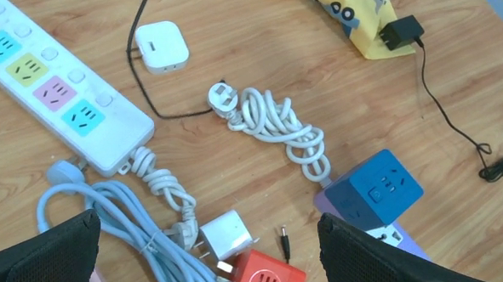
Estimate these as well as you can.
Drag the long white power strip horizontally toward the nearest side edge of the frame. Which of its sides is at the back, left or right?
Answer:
Right
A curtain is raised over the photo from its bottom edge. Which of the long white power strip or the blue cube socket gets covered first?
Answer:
The blue cube socket
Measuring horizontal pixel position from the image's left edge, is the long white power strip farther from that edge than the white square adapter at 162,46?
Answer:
No
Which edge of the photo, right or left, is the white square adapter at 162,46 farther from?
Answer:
Right
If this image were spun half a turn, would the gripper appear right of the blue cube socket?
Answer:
Yes
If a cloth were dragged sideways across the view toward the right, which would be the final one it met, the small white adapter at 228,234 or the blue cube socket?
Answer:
The blue cube socket
